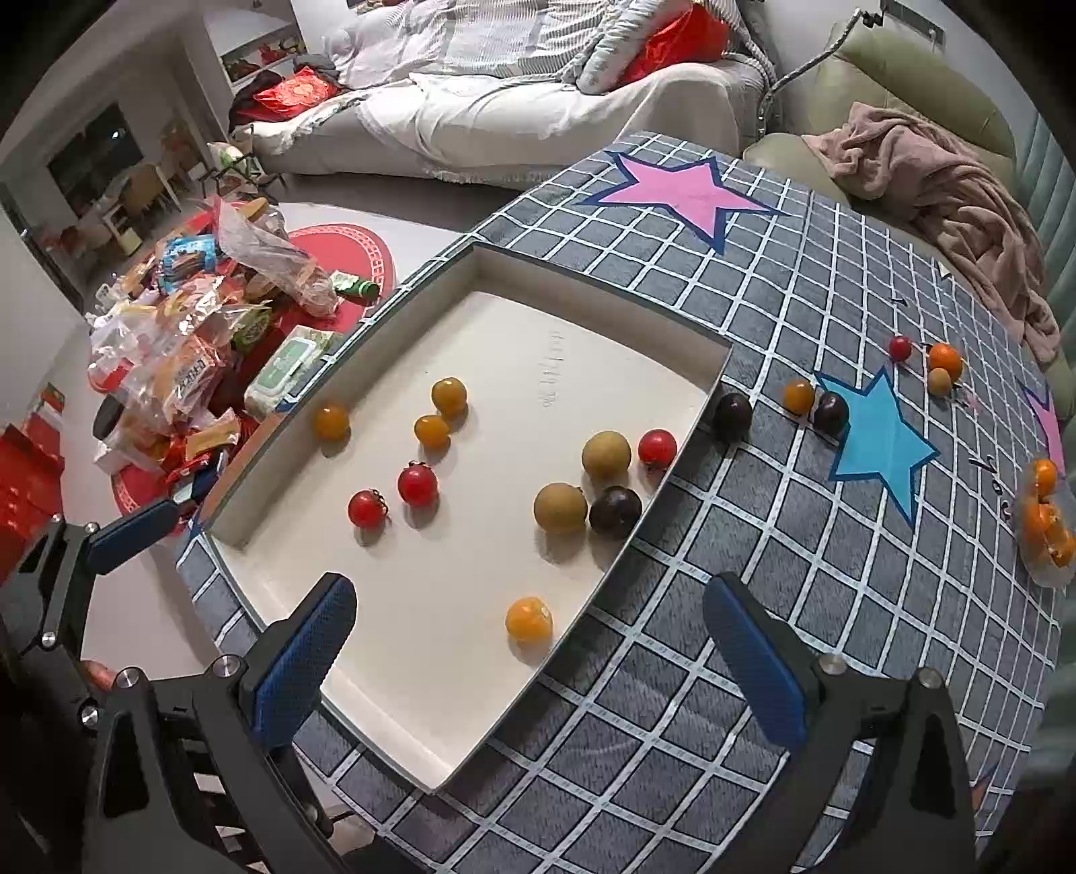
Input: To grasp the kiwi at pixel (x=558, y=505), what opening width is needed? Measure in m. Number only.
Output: 0.026
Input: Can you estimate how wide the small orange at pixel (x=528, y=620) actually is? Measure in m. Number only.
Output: 0.022
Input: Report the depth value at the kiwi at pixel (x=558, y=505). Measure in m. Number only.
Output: 0.197
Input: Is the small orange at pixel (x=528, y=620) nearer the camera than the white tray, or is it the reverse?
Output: small orange
